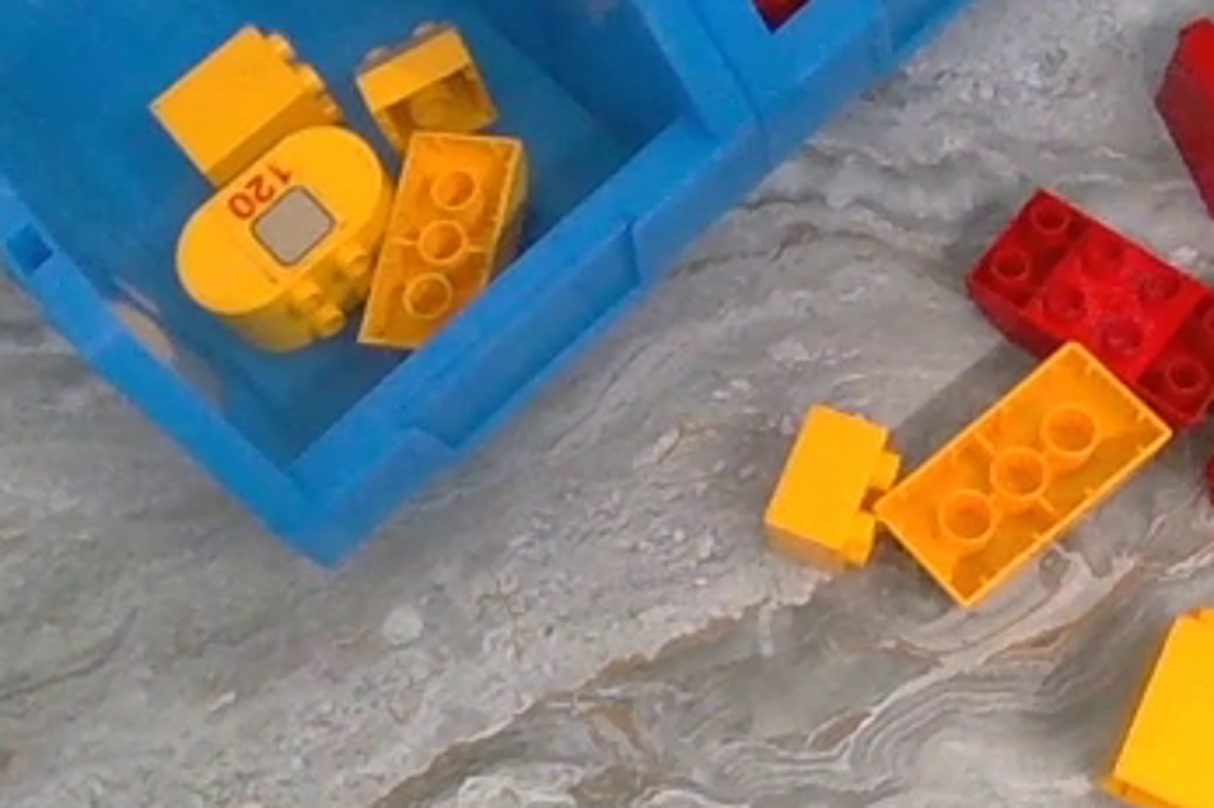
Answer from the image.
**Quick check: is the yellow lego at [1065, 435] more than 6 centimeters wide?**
no

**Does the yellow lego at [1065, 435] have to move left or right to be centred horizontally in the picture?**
left

